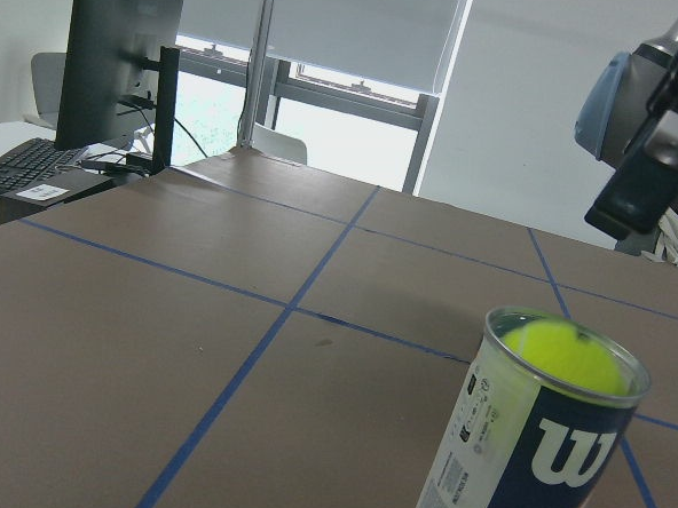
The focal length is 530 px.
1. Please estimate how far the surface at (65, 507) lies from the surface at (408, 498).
250 mm
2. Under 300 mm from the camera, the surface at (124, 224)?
no
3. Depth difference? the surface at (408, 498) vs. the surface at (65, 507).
76 mm
